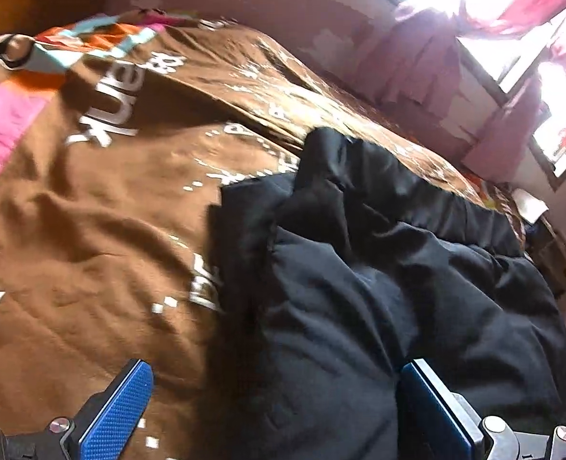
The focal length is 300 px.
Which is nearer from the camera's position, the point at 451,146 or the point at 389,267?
the point at 389,267

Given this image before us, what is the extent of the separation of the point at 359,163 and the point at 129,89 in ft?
0.94

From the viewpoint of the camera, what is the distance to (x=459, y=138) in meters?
1.19

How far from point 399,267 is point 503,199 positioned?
1478mm

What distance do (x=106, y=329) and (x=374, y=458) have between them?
0.369ft

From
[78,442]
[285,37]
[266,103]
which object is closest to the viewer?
[78,442]

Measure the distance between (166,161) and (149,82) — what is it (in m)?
0.15

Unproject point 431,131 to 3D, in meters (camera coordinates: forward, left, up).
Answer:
(1.160, -0.658, 0.462)

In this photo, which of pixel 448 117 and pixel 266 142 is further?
pixel 448 117

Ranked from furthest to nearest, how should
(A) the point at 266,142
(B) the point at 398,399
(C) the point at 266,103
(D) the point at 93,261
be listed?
(C) the point at 266,103 > (A) the point at 266,142 > (D) the point at 93,261 > (B) the point at 398,399

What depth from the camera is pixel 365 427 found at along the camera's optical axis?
7.7 cm

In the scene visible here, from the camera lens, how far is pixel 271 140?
297 mm

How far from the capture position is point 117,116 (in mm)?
275

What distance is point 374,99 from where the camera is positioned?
1010mm

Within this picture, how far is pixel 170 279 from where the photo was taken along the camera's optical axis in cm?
12.8

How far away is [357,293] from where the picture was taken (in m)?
0.11

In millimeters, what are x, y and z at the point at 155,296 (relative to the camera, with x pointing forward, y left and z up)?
(119, 56, -28)

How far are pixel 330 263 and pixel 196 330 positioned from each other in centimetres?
6.3

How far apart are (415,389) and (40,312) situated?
165mm

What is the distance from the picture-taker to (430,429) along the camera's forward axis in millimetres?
72

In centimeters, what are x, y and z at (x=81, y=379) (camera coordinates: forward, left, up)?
(8.1, 7.6, -5.3)

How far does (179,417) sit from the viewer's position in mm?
91

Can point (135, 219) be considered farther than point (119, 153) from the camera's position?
No
